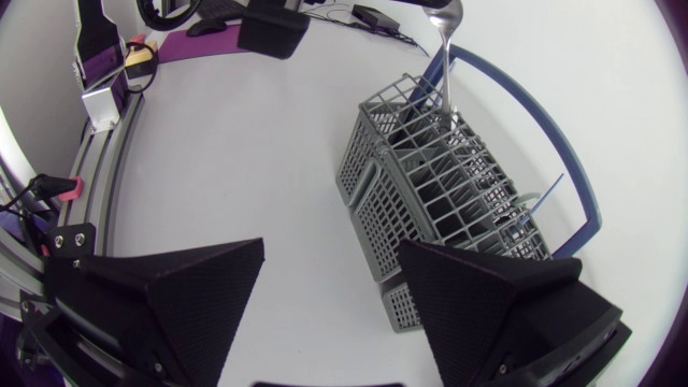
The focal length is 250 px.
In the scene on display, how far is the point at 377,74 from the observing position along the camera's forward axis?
1.852 feet

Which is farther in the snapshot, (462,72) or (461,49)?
(462,72)

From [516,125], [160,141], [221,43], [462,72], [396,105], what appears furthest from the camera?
[462,72]

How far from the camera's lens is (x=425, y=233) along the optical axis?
16.7 cm

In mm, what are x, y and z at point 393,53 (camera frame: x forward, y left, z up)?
(716, -198, 424)

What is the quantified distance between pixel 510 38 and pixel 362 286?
30.17 inches

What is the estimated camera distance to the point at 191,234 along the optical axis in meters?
0.231

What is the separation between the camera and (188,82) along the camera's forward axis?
390 millimetres

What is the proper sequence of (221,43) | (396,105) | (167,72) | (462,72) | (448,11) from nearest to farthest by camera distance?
(448,11) → (396,105) → (167,72) → (221,43) → (462,72)

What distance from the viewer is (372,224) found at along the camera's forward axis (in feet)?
0.815

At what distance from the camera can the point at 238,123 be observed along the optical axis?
0.350 m

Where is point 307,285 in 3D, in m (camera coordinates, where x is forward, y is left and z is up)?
(0.232, 0.027, -0.106)

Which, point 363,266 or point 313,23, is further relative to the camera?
point 313,23

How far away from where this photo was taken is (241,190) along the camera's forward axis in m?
0.281

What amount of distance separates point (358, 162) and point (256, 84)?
0.946 feet

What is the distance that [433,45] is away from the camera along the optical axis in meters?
0.783

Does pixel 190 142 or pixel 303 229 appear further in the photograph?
pixel 190 142

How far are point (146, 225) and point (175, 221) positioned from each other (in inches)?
1.58

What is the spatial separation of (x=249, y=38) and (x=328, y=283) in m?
0.231

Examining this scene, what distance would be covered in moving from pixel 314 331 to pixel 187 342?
19.0 cm

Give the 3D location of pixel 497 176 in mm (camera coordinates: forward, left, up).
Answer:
(215, -170, 5)

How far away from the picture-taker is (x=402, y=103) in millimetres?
250

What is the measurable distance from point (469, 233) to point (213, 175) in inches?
11.24
